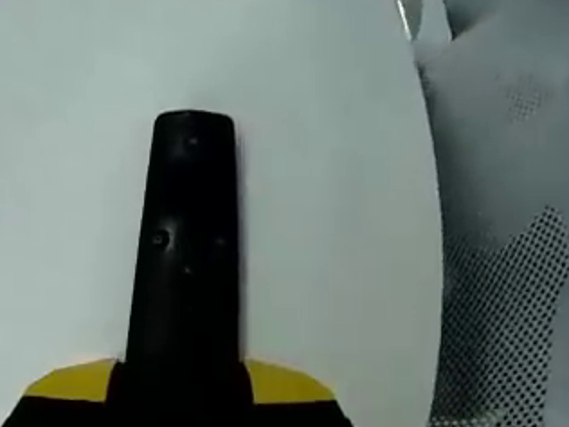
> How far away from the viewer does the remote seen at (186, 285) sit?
roughly 11.8 cm
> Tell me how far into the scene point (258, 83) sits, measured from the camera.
roughly 20.7 cm
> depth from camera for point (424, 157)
roughly 21.3 cm
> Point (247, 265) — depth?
roughly 15.0 cm
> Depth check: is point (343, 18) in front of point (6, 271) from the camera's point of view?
no
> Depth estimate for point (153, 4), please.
roughly 23.1 cm
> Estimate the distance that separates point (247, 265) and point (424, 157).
roughly 12.7 cm
